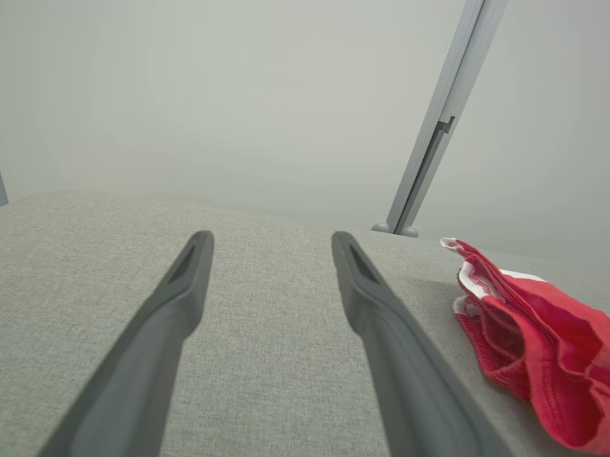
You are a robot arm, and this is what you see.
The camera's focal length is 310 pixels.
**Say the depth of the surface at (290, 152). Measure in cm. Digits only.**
67.5

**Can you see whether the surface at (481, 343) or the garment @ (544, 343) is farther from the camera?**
surface at (481, 343)

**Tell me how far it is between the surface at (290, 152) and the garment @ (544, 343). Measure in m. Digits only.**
0.557

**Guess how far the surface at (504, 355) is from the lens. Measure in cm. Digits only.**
25.4

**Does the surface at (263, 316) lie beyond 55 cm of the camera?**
No.

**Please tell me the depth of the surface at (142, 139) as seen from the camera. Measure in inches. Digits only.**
26.0

